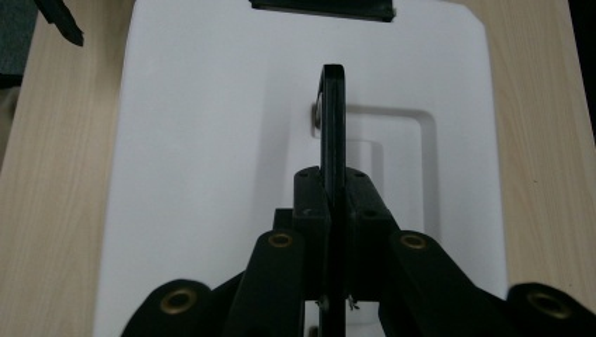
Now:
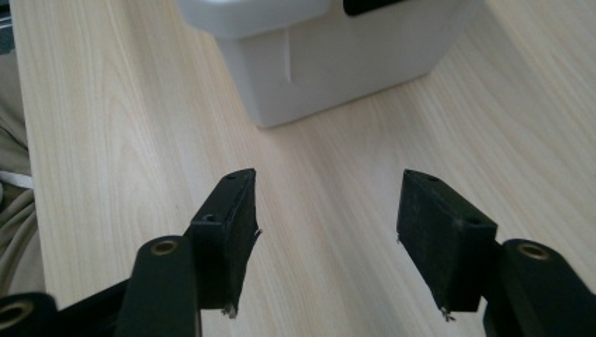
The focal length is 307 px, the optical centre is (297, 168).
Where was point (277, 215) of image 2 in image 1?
out of view
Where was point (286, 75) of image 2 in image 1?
out of view
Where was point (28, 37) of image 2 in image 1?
[20, 158]
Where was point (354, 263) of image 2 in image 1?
out of view
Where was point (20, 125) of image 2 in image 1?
out of view
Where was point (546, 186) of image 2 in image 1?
out of view
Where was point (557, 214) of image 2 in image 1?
out of view
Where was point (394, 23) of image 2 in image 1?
out of view
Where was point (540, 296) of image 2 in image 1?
on the gripper
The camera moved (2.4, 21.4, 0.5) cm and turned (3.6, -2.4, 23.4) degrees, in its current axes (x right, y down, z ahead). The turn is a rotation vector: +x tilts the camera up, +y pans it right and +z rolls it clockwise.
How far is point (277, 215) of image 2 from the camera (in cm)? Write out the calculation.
Same point in image 1: out of view, so can't triangulate
Depth by eye ≈ 21.6 cm
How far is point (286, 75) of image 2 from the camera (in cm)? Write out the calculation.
Same point in image 1: out of view, so can't triangulate
Depth by eye ≈ 17.2 cm
